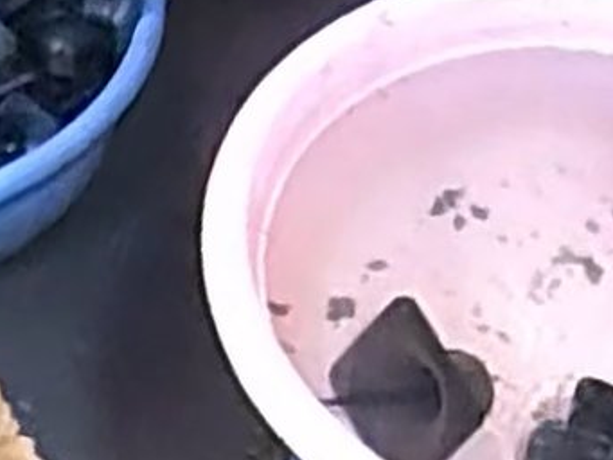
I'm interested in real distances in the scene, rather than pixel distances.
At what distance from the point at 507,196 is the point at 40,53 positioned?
2.053 ft

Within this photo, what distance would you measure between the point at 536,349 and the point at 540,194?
4.32 inches

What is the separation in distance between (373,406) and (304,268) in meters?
0.103

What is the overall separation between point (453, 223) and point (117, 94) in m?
0.588

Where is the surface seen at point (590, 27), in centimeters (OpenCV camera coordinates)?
(18.1, -13.0, 93.4)

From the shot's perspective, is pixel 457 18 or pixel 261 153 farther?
pixel 457 18

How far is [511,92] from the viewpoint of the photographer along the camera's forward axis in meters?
0.937

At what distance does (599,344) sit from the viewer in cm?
86.3

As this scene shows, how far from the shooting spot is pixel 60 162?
137.5 cm

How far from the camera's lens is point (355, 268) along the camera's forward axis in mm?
867

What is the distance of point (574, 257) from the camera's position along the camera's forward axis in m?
0.899

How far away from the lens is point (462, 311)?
861mm

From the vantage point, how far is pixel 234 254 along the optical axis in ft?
2.472

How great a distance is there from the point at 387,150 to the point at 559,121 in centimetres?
11.3

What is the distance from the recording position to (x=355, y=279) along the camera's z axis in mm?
867

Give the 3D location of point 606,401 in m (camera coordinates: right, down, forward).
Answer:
(0.158, 0.090, 0.785)

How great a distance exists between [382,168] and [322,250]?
0.253 feet

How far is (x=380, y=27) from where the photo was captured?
89.7 centimetres

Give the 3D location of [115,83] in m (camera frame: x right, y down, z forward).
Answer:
(-0.188, -0.145, 1.402)
